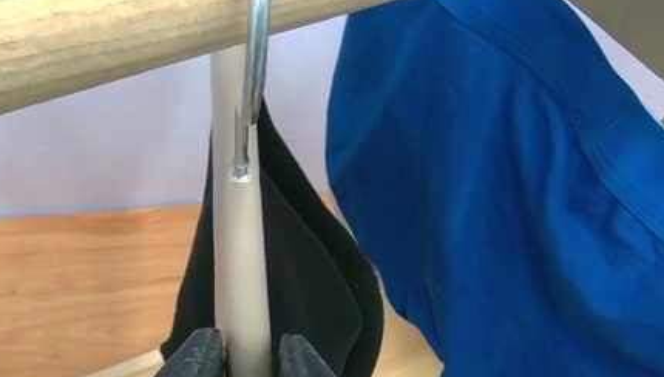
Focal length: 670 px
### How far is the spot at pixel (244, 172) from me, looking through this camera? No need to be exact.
approximately 0.14m

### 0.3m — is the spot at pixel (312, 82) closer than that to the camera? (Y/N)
N

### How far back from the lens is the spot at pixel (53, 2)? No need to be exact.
approximately 0.08m

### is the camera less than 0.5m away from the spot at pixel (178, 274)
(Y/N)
N

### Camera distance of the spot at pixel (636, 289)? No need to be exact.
approximately 0.28m

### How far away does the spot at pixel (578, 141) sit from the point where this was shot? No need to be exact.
approximately 0.30m

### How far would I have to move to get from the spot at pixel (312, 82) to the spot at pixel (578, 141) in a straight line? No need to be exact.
approximately 0.37m

